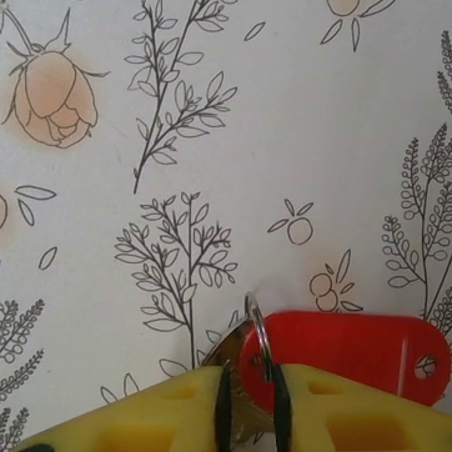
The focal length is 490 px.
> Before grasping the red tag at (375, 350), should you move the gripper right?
Yes.
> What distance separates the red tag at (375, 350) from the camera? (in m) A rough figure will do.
0.11 m, roughly.
